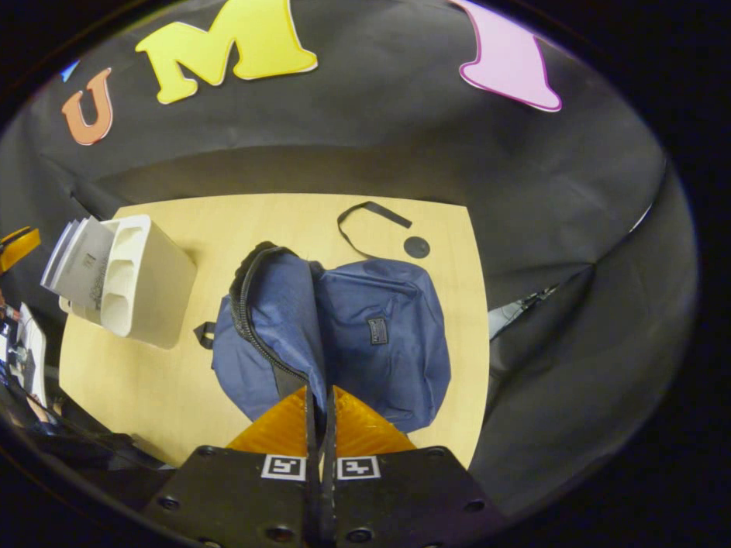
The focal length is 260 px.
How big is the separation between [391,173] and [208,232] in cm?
45.0

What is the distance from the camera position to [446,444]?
326 millimetres

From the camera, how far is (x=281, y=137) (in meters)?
0.384

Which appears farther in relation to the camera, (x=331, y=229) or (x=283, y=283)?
(x=331, y=229)

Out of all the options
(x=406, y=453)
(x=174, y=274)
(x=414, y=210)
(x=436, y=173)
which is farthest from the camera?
(x=414, y=210)

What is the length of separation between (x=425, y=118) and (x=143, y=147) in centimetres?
62.9

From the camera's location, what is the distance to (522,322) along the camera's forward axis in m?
0.813

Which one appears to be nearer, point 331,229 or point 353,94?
point 353,94

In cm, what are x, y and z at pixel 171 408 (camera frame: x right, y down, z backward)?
(-36.9, 30.4, -30.9)

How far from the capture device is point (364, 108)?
318 mm

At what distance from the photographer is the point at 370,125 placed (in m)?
0.352

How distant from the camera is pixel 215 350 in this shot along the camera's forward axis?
0.359 metres

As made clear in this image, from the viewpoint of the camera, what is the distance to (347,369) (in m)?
0.357

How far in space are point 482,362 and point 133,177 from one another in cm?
100.2

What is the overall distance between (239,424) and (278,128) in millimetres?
612

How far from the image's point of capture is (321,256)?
1.602ft

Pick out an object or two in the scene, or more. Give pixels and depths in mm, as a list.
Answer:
- blue schoolbag (382, 338): 381 mm
- wooden table (138, 384): 316 mm
- rack (149, 280): 305 mm
- loose black strap (388, 214): 544 mm
- small black disc (416, 246): 507 mm

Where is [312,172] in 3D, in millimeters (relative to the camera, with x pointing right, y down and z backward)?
(-105, -248, -485)
